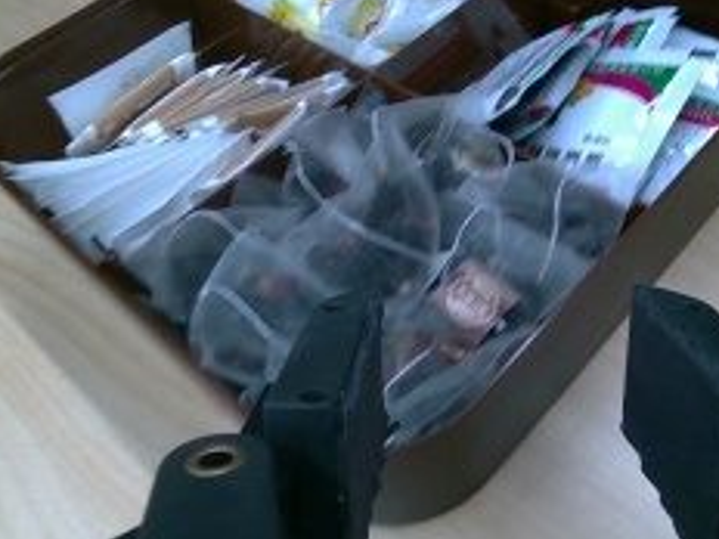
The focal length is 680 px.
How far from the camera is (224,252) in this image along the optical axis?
22.5 centimetres

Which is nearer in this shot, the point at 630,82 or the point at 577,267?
the point at 577,267

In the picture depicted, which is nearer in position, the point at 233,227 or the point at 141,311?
the point at 141,311

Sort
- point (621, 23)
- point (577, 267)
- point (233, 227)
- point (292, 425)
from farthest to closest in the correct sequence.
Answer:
point (621, 23), point (233, 227), point (577, 267), point (292, 425)

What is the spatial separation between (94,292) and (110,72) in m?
0.094

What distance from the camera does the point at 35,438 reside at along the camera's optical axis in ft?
0.863

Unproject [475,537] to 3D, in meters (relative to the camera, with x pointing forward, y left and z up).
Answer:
(0.208, -0.037, -0.085)

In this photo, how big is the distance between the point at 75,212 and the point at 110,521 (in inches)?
4.23

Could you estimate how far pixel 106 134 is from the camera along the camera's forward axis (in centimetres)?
30.3

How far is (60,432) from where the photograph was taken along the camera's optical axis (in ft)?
0.861

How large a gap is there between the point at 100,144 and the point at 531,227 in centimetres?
19.2

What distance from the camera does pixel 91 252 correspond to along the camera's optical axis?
239 mm

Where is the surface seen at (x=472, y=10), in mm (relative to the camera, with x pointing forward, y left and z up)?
(288, -49, 111)

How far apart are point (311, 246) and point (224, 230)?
31 mm

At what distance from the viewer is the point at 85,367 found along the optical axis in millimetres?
278

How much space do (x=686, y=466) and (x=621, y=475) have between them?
148 mm

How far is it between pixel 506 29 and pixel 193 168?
159 mm

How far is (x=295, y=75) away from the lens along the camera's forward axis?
302mm

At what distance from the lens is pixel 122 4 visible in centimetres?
31.6

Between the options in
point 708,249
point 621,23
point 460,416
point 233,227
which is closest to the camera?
point 460,416

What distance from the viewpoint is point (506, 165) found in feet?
0.738

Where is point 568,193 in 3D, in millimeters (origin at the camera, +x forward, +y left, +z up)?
(211, -67, 24)

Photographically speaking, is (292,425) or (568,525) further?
(568,525)
